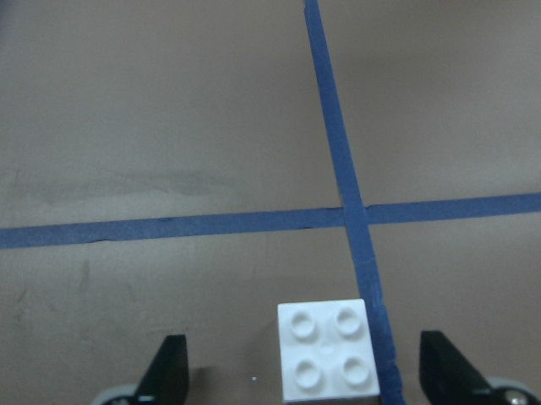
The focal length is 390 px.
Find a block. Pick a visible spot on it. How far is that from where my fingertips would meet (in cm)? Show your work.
Where the fingertips would meet: pixel (301, 343), depth ≈ 16.0 cm
Block: pixel (325, 343), depth ≈ 14.0 cm
Ahead = object depth − fingertip depth = 14.0 − 16.0 = -2.0 cm
Right of the fingertips ≈ 0.7 cm
Down from the fingertips ≈ -0.7 cm
Distance = √(ahead² + right² + down²) = √((-2.0)² + 0.7² + (-0.7)²) = 2.2 cm
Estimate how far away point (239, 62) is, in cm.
23.5
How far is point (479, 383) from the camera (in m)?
0.111
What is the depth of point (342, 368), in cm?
13.4
